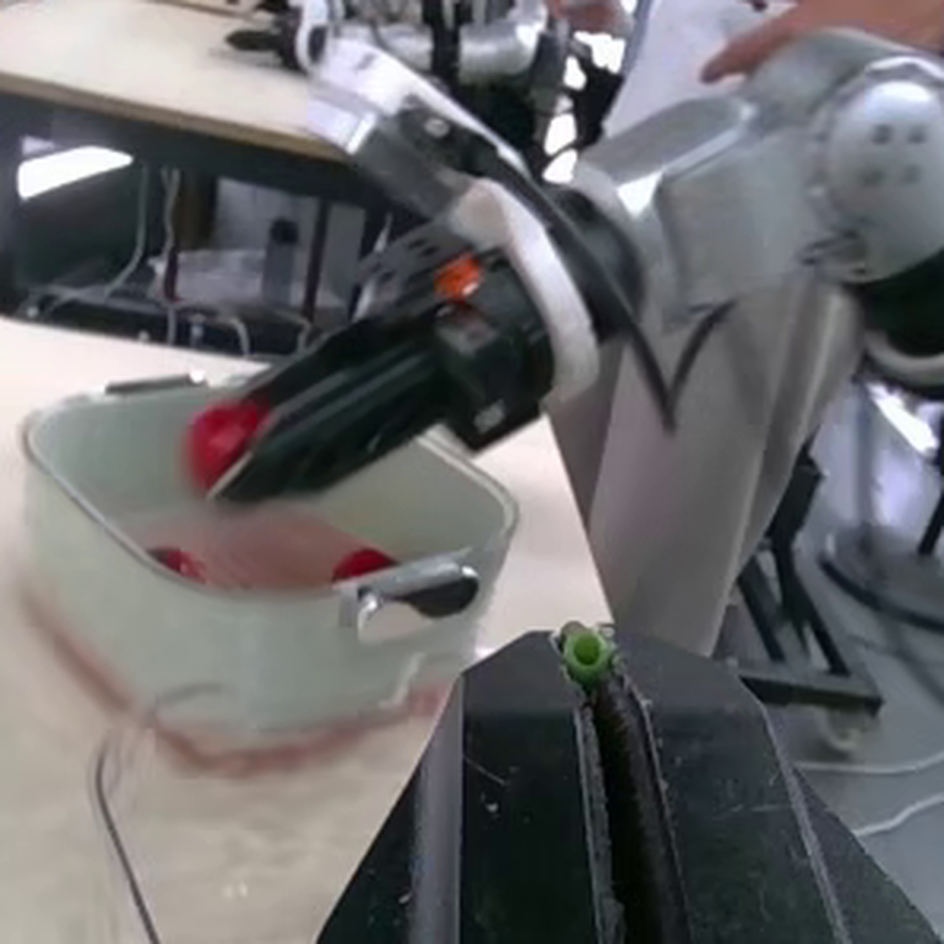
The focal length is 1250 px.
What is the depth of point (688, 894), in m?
0.064
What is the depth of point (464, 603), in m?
0.403
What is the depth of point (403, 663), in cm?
41.4
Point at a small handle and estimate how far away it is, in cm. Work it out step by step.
Position in the image: (407, 600)
Endpoints: (347, 621), (480, 577)
Size in the image = sqrt((480 - 347)^2 + (621 - 577)^2) = 140 px
Real size ≈ 4.5 cm
Depth = focal length * real size / size in the image = 1250 * 4.5 / 140 = 40.2 cm
